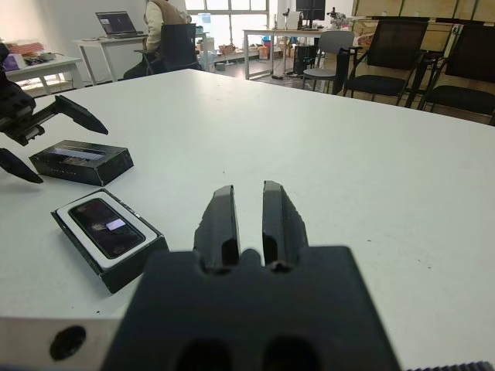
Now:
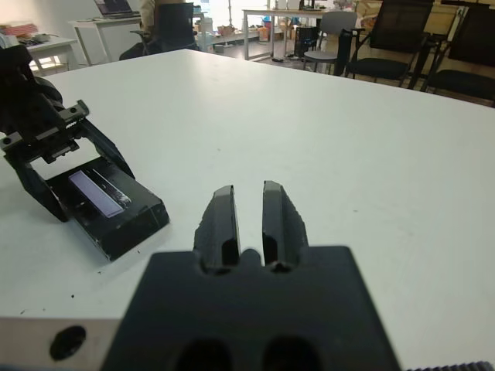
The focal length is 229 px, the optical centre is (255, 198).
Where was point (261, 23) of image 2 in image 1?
[261, 42]
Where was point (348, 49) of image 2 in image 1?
[346, 67]
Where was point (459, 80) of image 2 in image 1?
[457, 95]
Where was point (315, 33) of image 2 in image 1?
[313, 51]
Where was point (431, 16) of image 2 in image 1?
[426, 34]
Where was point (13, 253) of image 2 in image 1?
[7, 284]
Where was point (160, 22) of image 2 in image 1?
[163, 42]
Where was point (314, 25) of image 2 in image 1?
[312, 43]
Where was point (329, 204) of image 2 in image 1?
[336, 230]
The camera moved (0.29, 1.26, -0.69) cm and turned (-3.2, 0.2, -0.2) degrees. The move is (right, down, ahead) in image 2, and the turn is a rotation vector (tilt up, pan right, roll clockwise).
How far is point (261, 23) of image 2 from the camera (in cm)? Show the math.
Match in image 1: (261, 42)
Lens distortion: small
Corrected for the turn = (261, 42) rotated by (3.2, -0.2, 0.2) degrees = (261, 23)
Shift in x = 261 − 261 = 0 px, too small to triangulate
Depth by eye ≈ 411.9 cm
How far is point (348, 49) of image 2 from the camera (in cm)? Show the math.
Match in image 1: (346, 67)
Lens distortion: small
Corrected for the turn = (346, 67) rotated by (3.2, -0.2, 0.2) degrees = (349, 50)
Shift in x = 349 − 348 = 1 px, too small to triangulate
Depth by eye ≈ 199.5 cm
